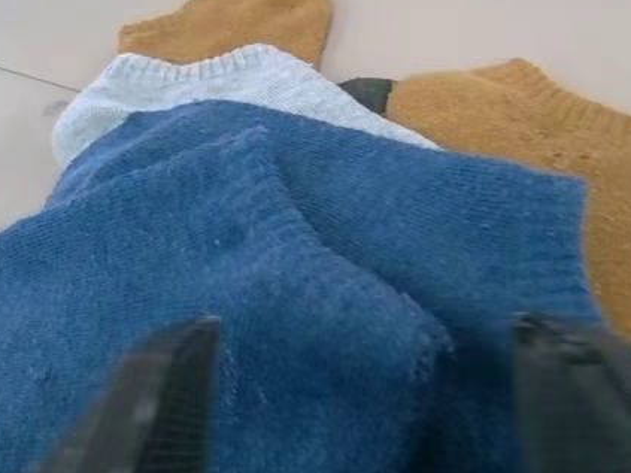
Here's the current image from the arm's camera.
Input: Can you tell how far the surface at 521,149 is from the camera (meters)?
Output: 0.180
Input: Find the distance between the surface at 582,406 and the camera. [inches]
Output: 2.9
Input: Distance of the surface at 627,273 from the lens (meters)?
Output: 0.147
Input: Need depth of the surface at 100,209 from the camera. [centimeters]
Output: 15.5
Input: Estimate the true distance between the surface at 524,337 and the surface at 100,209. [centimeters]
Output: 11.0
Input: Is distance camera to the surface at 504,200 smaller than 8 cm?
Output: no
